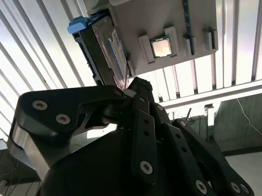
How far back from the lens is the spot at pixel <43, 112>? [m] roughly 0.07 m
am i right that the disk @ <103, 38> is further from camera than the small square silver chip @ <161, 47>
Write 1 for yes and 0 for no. 0
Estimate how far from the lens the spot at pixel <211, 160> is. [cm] roughly 9 cm
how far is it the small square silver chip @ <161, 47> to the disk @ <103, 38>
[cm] roughly 15 cm
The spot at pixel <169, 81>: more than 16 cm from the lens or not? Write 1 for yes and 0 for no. 1
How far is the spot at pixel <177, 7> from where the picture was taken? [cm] roughly 27 cm
